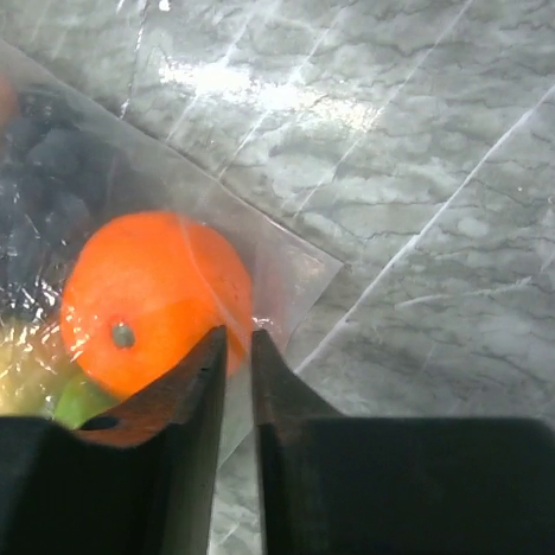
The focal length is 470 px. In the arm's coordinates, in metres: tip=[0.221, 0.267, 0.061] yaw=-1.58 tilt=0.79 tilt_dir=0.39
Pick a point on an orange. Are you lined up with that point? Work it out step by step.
Orange: at (155, 302)
Where the gripper would land if lowered straight down: (286, 308)
Gap right in the picture: about -0.023 m
Gap up in the picture: about 0.012 m
Picture right, in the arm's axes = (cos(yaw), sin(yaw)) = (cos(-1.58), sin(-1.58)) = (-0.009, -1.000)
Picture up, in the arm's axes = (-sin(yaw), cos(yaw)) = (1.000, -0.009)
Move = gap right * picture right + gap up * picture up = -0.023 * (-0.009, -1.000) + 0.012 * (1.000, -0.009) = (0.012, 0.023) m
New position = tip + move = (0.221, 0.267) + (0.012, 0.023) = (0.233, 0.290) m
Length of the move = sqrt(0.012^2 + 0.023^2) = 0.026 m
Lined up (within 0.02 m)? 0.026 >= 0.02, so no
